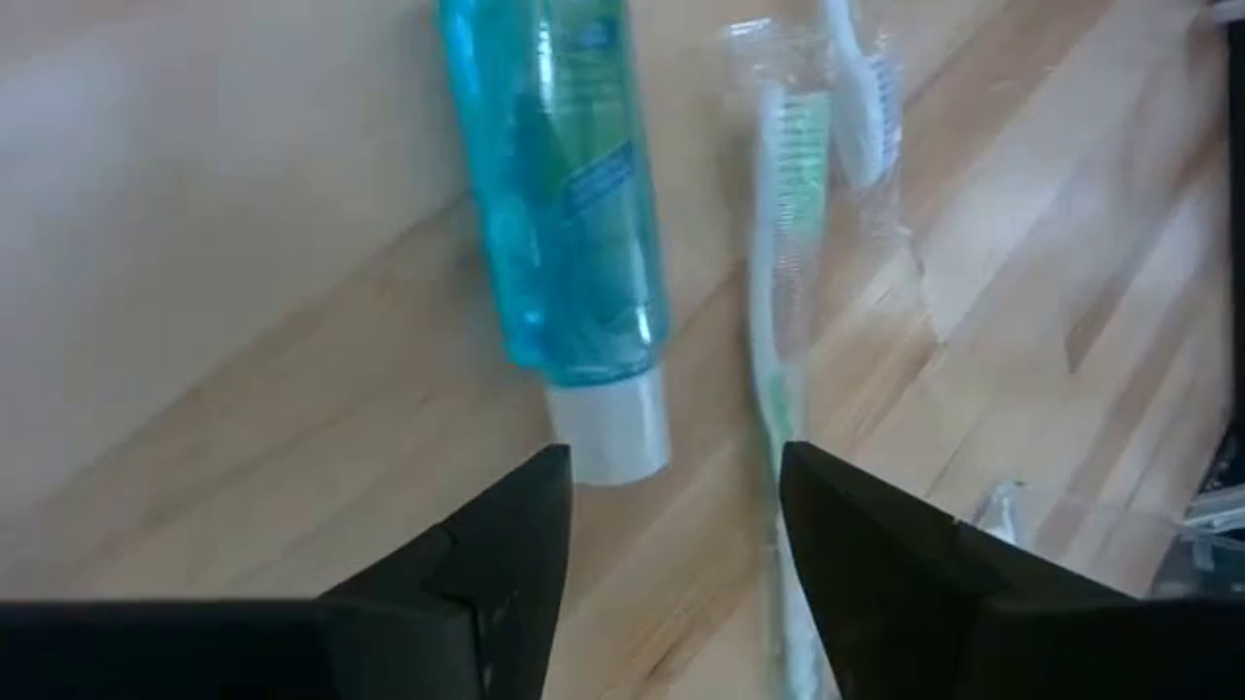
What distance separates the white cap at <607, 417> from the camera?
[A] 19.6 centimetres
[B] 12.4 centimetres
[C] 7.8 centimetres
B
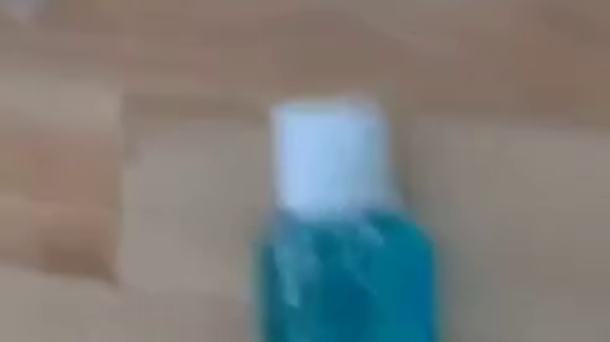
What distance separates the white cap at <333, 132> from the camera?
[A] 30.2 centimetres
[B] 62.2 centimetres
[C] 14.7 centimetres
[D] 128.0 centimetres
C
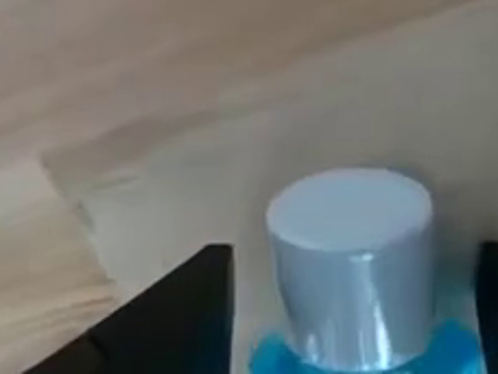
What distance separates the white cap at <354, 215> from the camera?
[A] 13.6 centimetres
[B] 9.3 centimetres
B
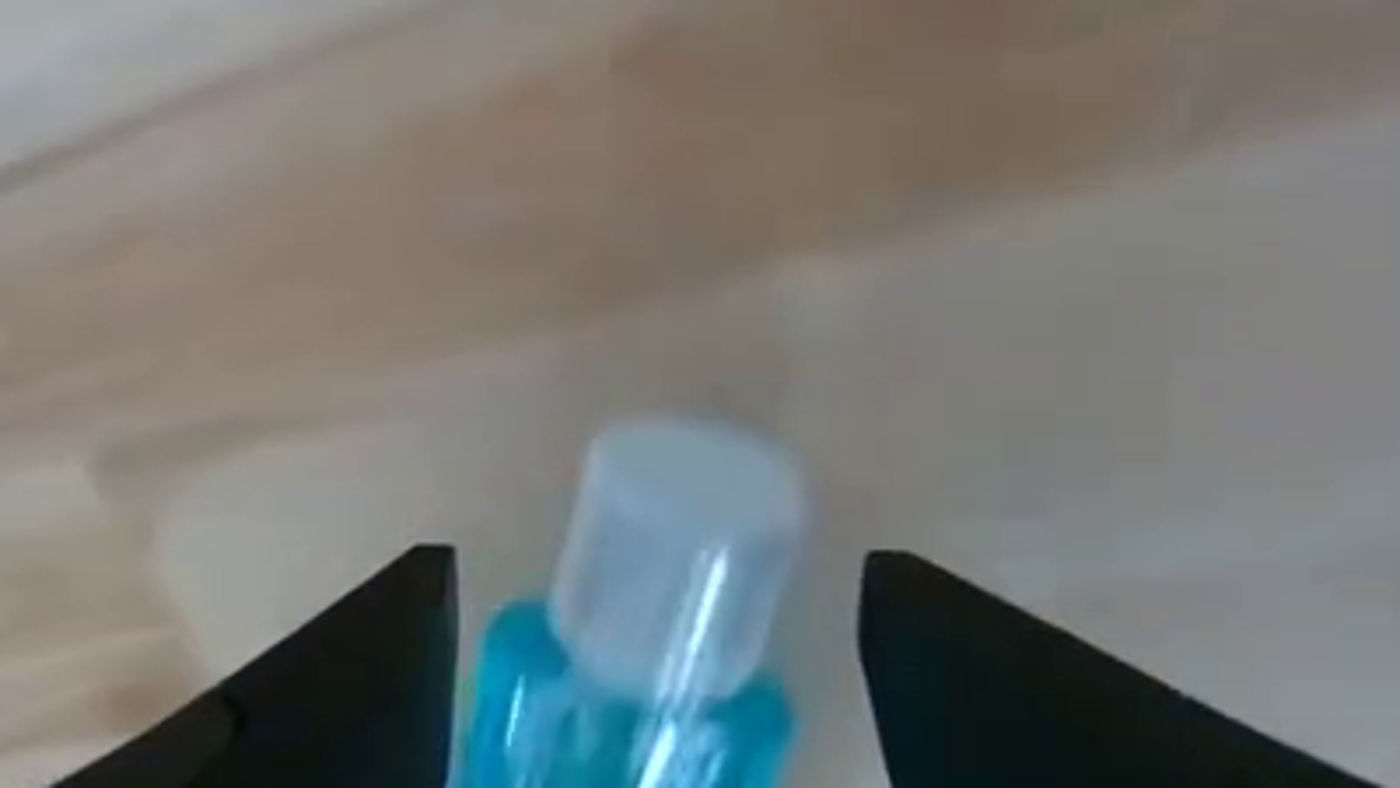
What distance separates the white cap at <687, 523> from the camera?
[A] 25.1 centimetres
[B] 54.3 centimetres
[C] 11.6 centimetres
C
